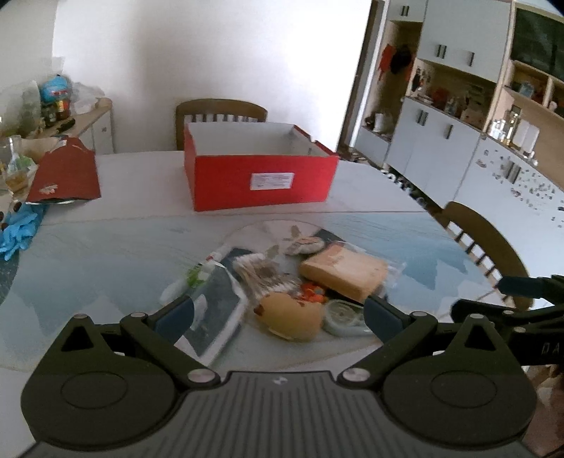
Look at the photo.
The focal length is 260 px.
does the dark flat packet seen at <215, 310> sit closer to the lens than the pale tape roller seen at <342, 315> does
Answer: Yes
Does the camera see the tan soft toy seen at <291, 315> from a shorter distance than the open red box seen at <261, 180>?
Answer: Yes
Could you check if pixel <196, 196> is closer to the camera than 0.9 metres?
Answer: Yes
